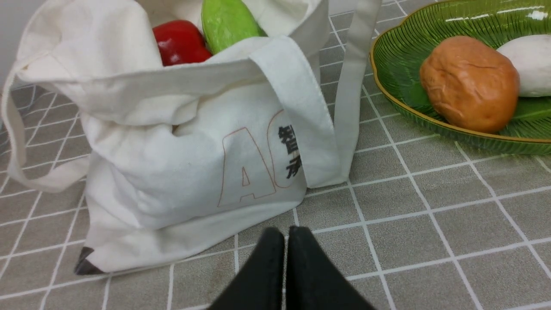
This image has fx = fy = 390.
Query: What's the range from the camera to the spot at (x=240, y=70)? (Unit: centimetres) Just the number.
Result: 21.6
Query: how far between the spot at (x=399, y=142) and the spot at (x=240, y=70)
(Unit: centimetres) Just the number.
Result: 18.8
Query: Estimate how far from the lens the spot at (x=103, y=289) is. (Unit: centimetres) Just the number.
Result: 27.7
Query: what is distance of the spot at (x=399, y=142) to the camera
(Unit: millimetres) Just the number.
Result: 348
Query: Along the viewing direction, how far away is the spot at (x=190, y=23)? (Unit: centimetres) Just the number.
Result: 33.1
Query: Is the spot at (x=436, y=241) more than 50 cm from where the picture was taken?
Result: no
